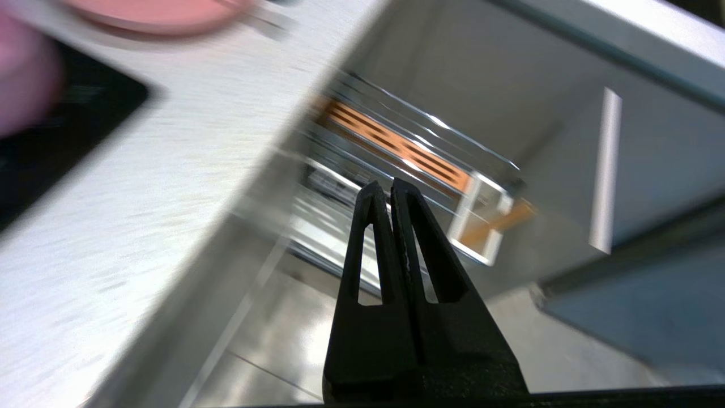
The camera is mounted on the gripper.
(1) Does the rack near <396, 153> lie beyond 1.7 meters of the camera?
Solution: no
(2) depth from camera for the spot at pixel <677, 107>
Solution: 0.623 meters
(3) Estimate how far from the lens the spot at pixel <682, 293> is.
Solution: 0.869 meters
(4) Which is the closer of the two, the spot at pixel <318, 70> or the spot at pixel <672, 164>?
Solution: the spot at pixel <318, 70>
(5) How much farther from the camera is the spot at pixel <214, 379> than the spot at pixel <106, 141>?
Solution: 0.719 meters
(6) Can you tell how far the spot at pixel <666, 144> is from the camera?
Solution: 0.682 meters
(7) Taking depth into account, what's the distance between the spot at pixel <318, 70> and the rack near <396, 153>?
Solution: 0.345 meters
